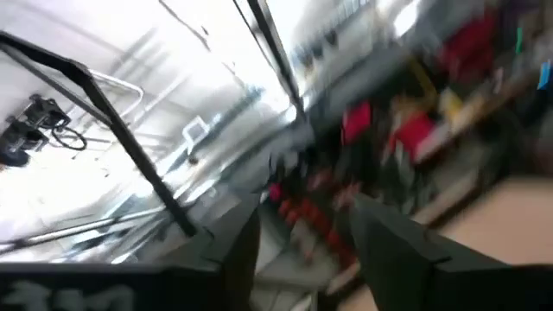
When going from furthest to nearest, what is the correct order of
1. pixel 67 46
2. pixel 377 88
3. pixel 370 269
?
pixel 377 88 → pixel 67 46 → pixel 370 269

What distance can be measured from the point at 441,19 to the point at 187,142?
436.9 centimetres

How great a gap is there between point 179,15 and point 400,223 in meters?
3.13

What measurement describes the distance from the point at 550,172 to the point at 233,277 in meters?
0.75

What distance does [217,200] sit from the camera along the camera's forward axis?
17.029ft

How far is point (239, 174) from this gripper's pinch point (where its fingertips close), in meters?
5.10

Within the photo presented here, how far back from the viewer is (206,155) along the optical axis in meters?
5.23

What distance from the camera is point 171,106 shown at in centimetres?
393.0

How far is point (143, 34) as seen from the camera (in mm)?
2647

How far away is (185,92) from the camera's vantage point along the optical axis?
3858 mm

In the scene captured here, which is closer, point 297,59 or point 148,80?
point 148,80

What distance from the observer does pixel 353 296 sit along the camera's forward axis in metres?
0.70

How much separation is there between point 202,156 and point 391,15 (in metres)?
3.98

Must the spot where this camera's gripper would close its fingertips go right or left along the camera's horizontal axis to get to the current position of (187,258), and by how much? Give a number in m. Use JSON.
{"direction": "left", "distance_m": 0.030}

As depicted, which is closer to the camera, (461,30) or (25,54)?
(25,54)

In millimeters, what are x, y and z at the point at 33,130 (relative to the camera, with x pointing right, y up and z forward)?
(-2307, 251, 2608)

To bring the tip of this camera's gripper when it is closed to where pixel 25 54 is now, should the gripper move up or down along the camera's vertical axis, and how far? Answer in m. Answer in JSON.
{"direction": "up", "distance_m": 0.287}

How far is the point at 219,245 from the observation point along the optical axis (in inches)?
2.57

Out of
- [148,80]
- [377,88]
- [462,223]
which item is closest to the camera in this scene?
[462,223]

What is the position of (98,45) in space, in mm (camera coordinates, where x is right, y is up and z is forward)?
(-1578, 983, 2443)

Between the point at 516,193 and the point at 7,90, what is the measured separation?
330.0 cm

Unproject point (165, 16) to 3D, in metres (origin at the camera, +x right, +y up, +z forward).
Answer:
(-1.061, 1.324, 2.625)

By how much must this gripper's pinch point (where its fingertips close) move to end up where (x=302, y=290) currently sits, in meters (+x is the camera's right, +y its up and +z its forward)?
(0.061, -0.362, 0.679)

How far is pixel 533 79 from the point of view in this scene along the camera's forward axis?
2.69m

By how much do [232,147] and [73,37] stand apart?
10.465ft

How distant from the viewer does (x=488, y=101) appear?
2.80 m
